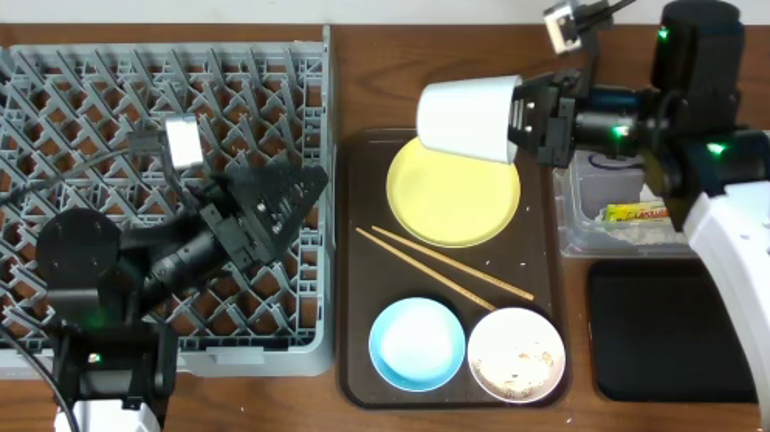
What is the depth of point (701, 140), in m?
0.535
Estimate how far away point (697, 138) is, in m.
0.538
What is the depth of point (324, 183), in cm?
56.4
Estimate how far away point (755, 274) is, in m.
0.474
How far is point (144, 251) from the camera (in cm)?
55.8
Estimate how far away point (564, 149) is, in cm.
60.2
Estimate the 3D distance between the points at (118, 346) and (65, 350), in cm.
4.1
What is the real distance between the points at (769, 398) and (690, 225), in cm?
14.1
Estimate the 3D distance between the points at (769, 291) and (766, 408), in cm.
7.6
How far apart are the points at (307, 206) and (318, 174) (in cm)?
2.7
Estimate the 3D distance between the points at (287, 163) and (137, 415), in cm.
26.0
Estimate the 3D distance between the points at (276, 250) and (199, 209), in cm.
6.5
